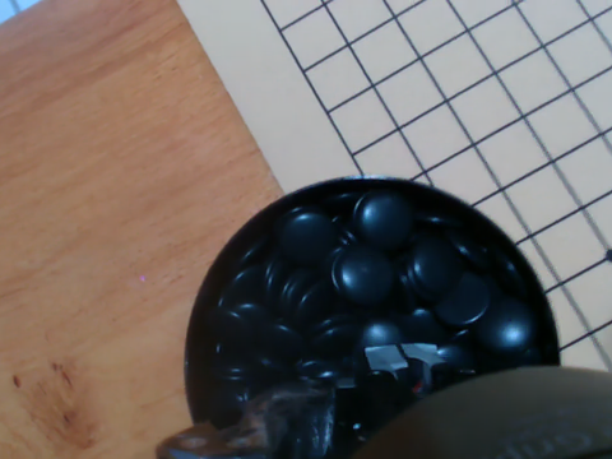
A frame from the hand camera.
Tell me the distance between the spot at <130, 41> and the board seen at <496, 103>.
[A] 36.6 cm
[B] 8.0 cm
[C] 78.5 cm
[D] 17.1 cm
D
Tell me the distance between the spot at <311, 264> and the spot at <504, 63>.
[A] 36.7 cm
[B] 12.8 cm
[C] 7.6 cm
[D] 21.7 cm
B
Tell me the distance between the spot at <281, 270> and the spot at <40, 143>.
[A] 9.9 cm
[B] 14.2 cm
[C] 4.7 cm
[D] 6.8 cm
B
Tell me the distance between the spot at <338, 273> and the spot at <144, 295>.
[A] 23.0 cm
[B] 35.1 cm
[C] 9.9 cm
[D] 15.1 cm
C
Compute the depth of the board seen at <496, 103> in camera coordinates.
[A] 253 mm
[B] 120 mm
A
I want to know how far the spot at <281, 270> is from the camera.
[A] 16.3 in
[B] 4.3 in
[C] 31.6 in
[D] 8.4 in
D
